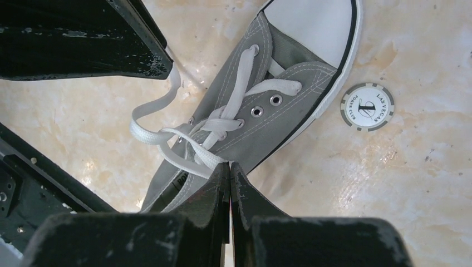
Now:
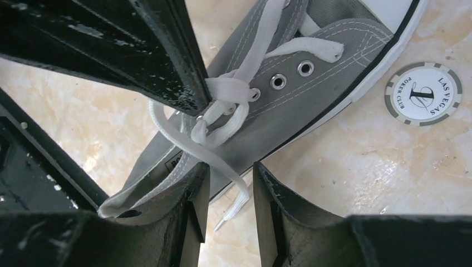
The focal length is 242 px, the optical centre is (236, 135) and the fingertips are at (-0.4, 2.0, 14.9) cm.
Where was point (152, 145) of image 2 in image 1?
[162, 169]
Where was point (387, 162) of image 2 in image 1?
[348, 161]
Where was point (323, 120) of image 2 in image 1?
[295, 134]
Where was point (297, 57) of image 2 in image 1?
[268, 93]
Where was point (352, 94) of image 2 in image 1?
[314, 113]
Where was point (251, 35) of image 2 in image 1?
[232, 78]
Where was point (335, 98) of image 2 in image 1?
[301, 118]
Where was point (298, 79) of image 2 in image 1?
[271, 108]
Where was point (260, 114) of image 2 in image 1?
[246, 137]
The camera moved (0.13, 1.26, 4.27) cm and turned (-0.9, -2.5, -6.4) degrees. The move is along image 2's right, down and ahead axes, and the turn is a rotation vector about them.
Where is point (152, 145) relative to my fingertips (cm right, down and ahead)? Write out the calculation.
Match in image 1: (162, 169)
Lens distortion: small
With the camera's turn undone = (162, 169) rotated by (0.9, 2.5, 6.4) degrees = (170, 157)
Parallax in x = 170 - 152 = 18 px
Pixels from centre = 170 - 236 = -66 px
Depth = (focal length × move right - pixels from centre × move ahead) / parallax = (242 × 0.13 - (-66) × 4.27) / 18 = (31.46 - (-281.82)) / 18 = 313.28 / 18 = 17.4 cm
Right of the camera = (x - centre x) × depth / focal length = (152 - 236) × 17.4 / 242 = -6.0 cm
Down from the camera = (y - centre y) × depth / focal length = (145 - 135) × 17.4 / 242 = 0.7 cm
Offset = (right, down, depth) - fingertips = (-6.0, 0.7, 17.4) - (-0.4, 2.0, 14.9) = (-5.6, -1.3, 2.5) cm
Is that point where the fingertips would close? no
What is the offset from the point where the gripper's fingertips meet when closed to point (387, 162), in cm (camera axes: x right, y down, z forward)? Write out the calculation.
Match in image 1: (348, 161)
Lens distortion: small
With the camera's turn undone = (348, 161) rotated by (0.9, 2.5, 6.4) degrees = (357, 171)
Parallax in x = 357 - 387 = -30 px
Pixels from centre = 357 - 236 = 121 px
Depth = (focal length × move right - pixels from centre × move ahead) / parallax = (242 × 0.13 - 121 × 4.27) / (-30) = (31.46 - 516.67) / (-30) = -485.21 / (-30) = 16.2 cm
Right of the camera ≈ 10.3 cm
Down from the camera ≈ 1.8 cm
Offset = (right, down, depth) - fingertips = (10.3, 1.8, 16.2) - (-0.4, 2.0, 14.9) = (10.7, -0.2, 1.3) cm
Is that point where the fingertips would close? no
